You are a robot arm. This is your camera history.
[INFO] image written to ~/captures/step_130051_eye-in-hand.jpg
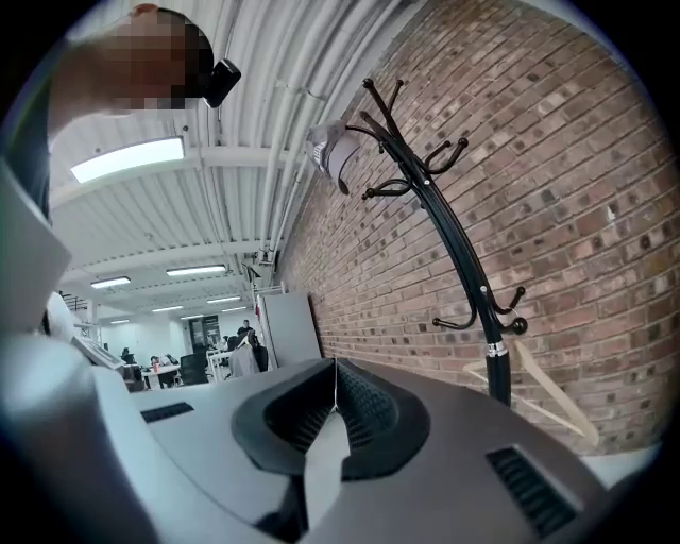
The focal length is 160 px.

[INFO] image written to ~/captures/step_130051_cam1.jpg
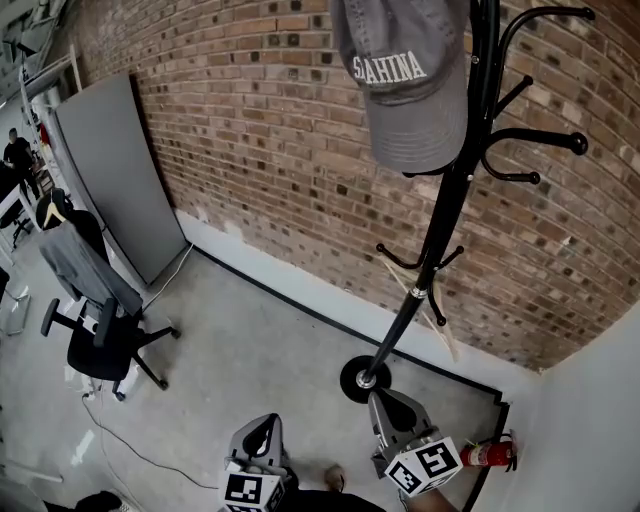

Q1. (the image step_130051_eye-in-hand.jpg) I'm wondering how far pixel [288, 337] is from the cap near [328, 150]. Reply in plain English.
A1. Approximately 1.69 m.

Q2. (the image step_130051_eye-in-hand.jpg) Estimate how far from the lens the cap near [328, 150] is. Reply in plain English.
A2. 0.33 m, roughly.

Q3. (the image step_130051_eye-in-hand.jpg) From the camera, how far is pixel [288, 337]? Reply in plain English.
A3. 1.61 m from the camera.

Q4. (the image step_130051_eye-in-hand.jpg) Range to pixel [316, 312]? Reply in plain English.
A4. 1.87 m.

